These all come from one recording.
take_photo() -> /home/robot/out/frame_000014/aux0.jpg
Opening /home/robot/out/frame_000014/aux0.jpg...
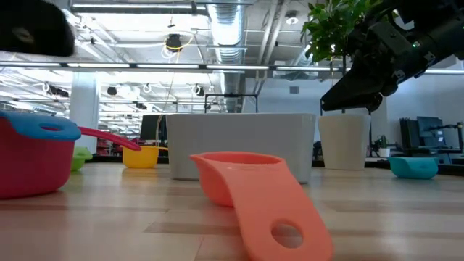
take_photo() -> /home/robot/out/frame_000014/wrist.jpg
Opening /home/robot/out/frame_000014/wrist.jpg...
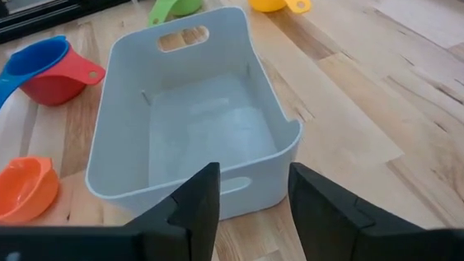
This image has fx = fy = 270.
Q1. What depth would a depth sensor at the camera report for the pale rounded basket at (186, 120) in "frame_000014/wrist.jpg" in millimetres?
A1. roughly 295mm

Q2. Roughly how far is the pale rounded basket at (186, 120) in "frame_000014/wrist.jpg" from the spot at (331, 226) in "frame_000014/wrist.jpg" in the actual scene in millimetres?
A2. roughly 242mm

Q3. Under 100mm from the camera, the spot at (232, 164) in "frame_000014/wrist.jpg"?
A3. no

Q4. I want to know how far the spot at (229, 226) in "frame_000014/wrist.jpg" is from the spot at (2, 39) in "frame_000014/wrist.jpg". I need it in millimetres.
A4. roughly 610mm

